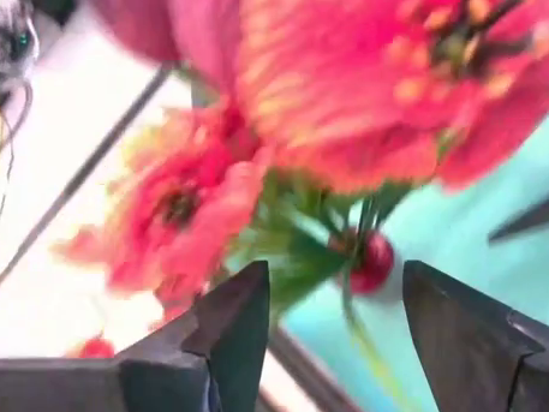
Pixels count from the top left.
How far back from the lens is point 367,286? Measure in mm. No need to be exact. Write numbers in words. Three hundred fifty-four millimetres.
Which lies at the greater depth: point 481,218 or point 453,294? Point 481,218.
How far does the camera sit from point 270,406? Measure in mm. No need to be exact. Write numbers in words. Three hundred sixty-one millimetres.
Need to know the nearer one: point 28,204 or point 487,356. Point 487,356.
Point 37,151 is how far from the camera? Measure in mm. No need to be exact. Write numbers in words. Six hundred eighty millimetres.
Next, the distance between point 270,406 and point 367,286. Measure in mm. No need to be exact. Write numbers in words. One hundred forty-four millimetres.
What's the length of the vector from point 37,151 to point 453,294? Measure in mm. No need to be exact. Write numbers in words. Seven hundred fifty millimetres.
